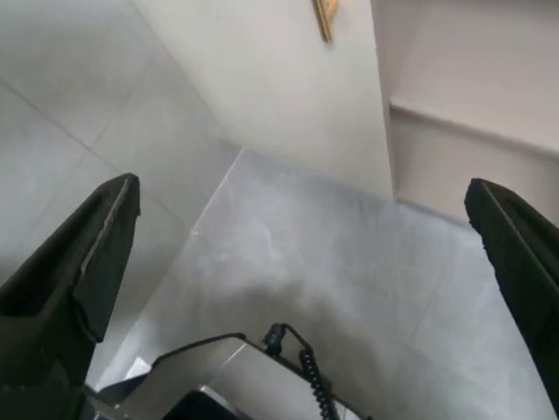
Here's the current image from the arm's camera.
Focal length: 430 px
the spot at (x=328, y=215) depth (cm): 100.3
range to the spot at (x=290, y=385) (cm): 65.9
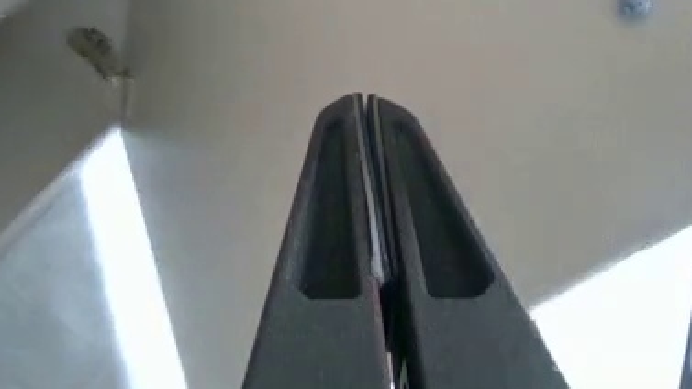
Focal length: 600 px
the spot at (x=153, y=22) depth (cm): 53.2
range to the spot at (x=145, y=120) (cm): 65.7
